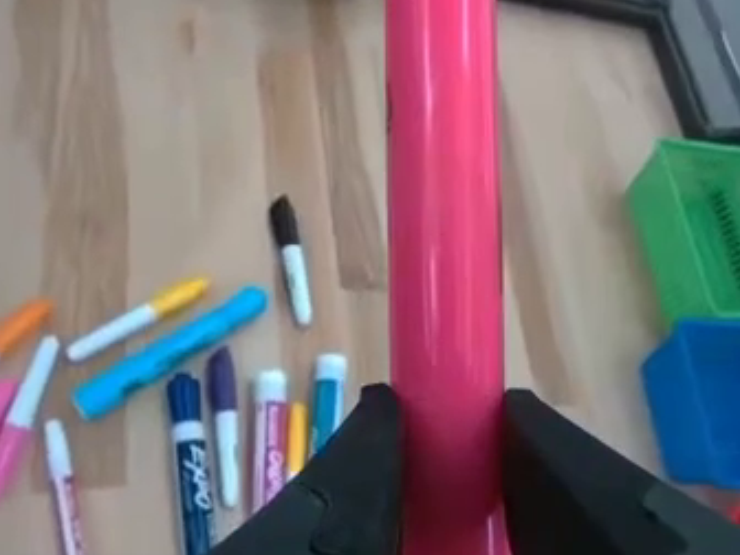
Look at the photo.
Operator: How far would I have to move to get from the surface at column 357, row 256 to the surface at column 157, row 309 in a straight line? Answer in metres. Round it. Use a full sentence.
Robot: The distance separating the surface at column 357, row 256 and the surface at column 157, row 309 is roughly 0.14m.
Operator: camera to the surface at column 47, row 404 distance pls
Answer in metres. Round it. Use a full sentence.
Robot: Relative to the camera, the surface at column 47, row 404 sits at a depth of 0.37m.
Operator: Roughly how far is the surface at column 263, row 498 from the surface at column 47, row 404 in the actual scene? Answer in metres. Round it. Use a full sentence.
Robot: The surface at column 263, row 498 and the surface at column 47, row 404 sit about 0.12m from each other.
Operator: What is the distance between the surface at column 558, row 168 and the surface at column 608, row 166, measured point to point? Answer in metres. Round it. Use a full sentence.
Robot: The surface at column 558, row 168 and the surface at column 608, row 166 sit about 0.05m from each other.
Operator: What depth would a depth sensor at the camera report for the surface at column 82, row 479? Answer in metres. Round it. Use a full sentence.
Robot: The camera is separated from the surface at column 82, row 479 by 0.36m.
